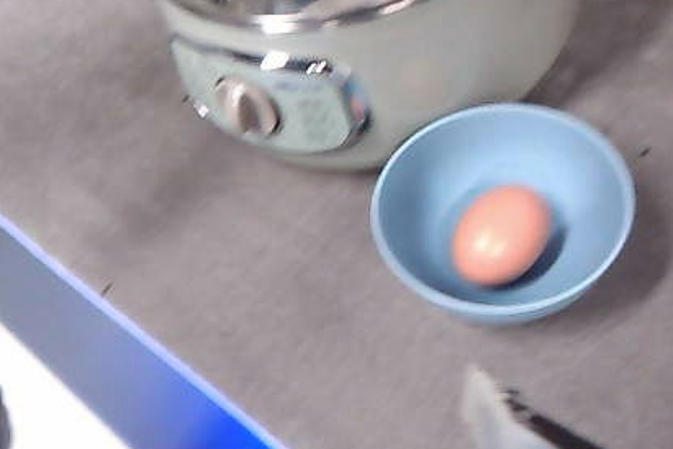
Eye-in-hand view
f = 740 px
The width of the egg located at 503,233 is 4.3 cm.
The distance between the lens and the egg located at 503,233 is 37.0 cm.
